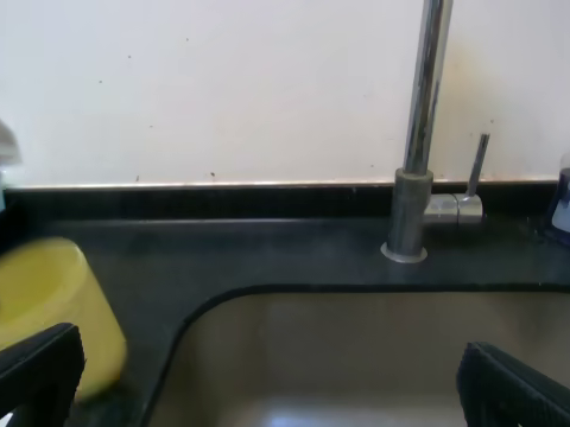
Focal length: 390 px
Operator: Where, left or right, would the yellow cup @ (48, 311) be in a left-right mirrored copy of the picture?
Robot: Right
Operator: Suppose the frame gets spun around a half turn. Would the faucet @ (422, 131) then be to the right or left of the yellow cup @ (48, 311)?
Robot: Left
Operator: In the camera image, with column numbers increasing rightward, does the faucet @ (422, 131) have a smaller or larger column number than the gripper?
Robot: Larger
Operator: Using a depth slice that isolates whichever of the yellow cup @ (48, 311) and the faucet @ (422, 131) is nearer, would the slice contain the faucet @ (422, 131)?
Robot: No
